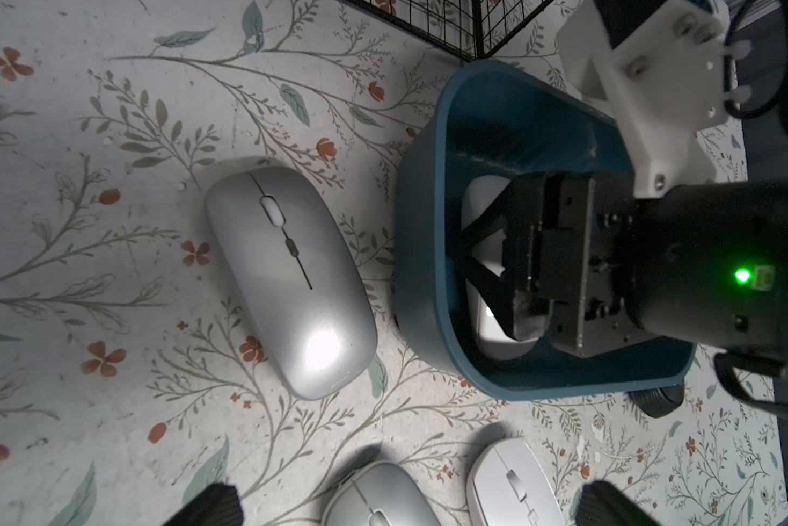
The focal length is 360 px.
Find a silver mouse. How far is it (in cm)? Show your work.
Position in the image: (291, 280)
Endpoints: (240, 304), (349, 252)
Span in the image = √((349 - 240)² + (304 - 252)²) = 121 px
Real span ≈ 5.6 cm
Distance from the camera = focal length × real span / span in the image = 360 × 5.6 / 121 = 16.7 cm
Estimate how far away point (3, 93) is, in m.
0.14
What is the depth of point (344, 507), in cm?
17.9
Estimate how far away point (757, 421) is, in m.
0.47
